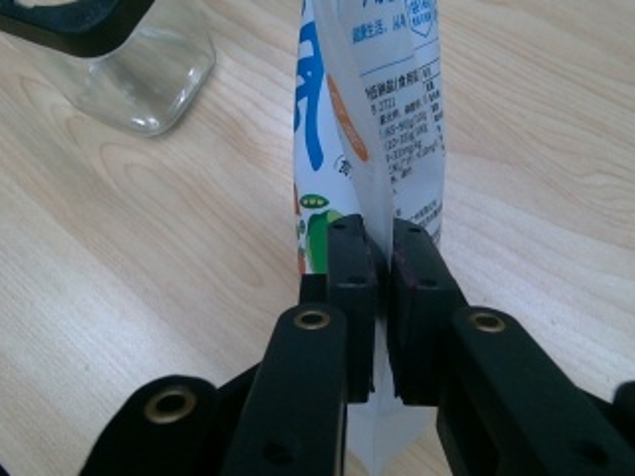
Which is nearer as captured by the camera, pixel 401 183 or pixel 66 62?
pixel 401 183

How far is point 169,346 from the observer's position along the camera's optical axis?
211 mm

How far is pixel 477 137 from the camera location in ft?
0.775

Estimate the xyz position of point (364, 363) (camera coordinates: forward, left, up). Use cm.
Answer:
(8.0, -0.9, -2.3)

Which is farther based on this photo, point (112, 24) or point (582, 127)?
point (582, 127)

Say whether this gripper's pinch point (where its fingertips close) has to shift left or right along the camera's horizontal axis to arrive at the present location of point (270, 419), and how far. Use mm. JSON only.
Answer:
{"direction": "left", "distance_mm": 20}

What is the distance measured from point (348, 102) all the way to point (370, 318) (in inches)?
1.71

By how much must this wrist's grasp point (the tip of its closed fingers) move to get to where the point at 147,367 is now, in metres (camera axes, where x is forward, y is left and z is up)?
(0.097, 0.094, -0.056)

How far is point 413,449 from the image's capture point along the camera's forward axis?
188 millimetres

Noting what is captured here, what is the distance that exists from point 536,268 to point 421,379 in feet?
0.526

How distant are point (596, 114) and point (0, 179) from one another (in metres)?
0.337

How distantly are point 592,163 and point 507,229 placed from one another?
0.063 meters

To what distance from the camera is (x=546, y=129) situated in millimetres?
235

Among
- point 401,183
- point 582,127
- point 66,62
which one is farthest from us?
point 66,62

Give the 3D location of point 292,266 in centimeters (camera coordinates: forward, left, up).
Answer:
(21.9, 1.2, -1.5)

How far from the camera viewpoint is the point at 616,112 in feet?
0.773

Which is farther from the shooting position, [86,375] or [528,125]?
[528,125]

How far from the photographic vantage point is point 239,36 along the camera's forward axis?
0.269m

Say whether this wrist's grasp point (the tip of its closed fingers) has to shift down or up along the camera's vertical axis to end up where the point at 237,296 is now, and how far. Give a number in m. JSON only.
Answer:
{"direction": "down", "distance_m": 0.023}

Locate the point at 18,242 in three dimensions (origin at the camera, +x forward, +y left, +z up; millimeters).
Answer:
(235, 158, -3)

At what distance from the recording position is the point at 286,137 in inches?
9.60

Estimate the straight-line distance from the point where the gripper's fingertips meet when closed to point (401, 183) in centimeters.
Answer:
2.3

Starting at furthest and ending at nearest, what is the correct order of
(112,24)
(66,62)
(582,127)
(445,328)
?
(66,62) > (582,127) > (112,24) > (445,328)

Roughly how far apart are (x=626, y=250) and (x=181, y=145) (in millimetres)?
243

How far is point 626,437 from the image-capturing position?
0.054 metres

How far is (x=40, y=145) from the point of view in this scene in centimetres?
25.3

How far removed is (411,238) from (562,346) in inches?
5.84
